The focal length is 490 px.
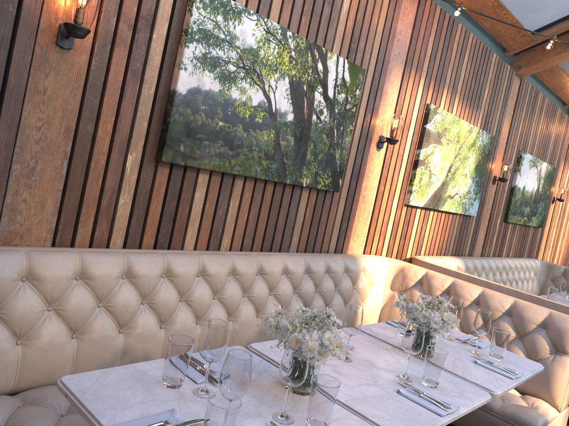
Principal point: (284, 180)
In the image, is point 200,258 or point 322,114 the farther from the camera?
point 322,114

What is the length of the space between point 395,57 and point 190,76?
2.19 metres

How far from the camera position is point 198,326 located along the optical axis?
2.81 metres

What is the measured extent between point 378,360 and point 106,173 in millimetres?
1639

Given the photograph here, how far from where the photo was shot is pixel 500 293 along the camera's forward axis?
376 cm

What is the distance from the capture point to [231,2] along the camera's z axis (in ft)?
9.32

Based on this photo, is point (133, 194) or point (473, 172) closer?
point (133, 194)

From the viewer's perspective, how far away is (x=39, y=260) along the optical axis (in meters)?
2.20

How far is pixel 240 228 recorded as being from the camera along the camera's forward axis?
3.29 metres

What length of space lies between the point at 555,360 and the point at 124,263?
2.86m

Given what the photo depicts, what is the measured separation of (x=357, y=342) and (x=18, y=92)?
1989mm

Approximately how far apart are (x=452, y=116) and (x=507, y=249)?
302 cm

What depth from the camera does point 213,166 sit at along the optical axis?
2.95 metres

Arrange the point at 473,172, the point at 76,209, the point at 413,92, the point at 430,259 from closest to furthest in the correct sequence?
the point at 76,209 → the point at 413,92 → the point at 430,259 → the point at 473,172

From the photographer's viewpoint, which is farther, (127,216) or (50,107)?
(127,216)

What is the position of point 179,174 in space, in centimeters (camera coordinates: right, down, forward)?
(-61, -3, 287)

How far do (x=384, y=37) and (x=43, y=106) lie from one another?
2773 mm

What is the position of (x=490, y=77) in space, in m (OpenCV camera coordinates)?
(2.37, -1.18, 5.66)

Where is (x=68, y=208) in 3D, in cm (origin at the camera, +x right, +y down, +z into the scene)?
(-107, 14, 243)

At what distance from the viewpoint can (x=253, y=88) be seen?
307cm

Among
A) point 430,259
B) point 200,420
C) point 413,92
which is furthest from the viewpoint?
point 430,259

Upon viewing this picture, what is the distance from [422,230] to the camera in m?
5.12

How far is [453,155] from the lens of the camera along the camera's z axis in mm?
5201
